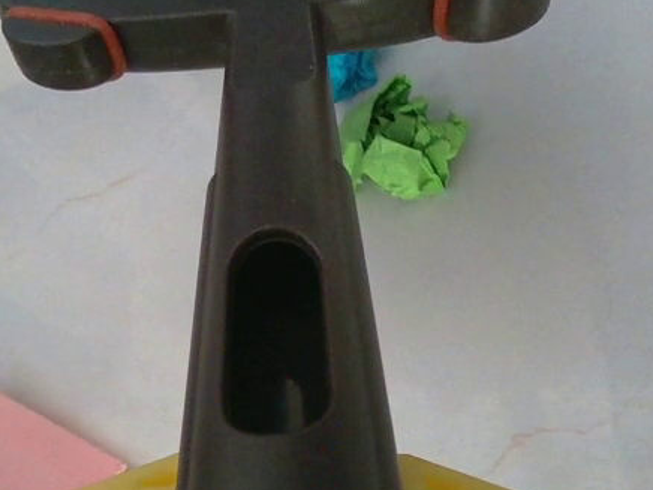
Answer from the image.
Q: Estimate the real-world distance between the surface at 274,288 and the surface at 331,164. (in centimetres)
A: 2.2
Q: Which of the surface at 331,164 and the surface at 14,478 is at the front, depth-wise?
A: surface at 331,164
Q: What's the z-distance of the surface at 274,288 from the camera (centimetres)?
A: 7.5
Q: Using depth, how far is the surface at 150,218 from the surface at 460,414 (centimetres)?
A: 21.2
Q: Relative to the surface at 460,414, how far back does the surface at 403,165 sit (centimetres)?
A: 3.5
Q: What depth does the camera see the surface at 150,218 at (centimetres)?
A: 34.0
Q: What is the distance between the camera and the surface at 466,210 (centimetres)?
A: 25.0
